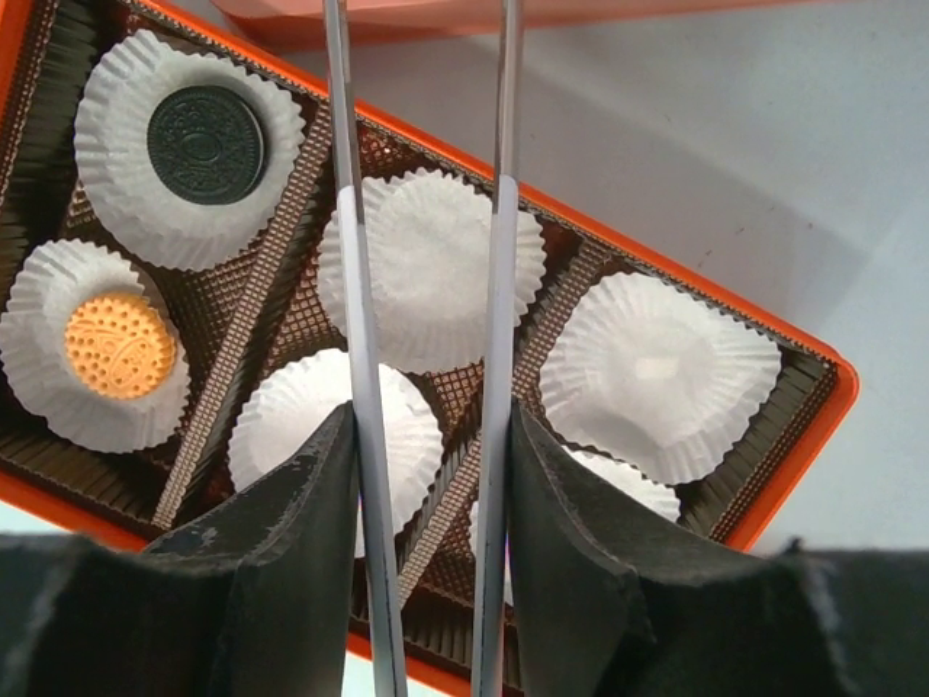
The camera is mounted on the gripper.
Question: where is the black cookie at column 206, row 137 relative to the orange cookie at column 116, row 337 in camera left/right, up/down, forward/back terms? Use inches.
Answer: Right: 1.9 inches, then up: 3.1 inches, then back: 0.9 inches.

Question: Is the black cookie at column 206, row 137 narrow enough for the jaws at an opening of 4 inches? True or false?
Answer: True.

